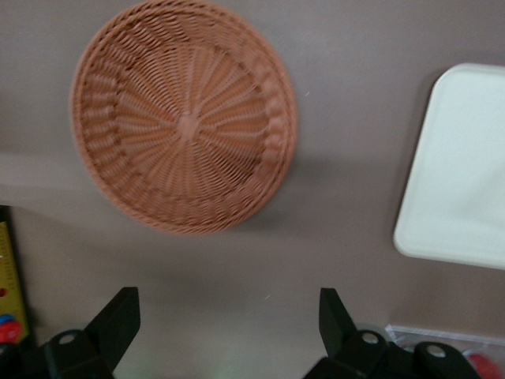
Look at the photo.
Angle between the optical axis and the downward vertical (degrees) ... 18
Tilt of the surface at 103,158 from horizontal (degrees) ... 63
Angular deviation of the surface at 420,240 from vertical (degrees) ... 88
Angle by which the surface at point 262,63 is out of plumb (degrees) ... 33
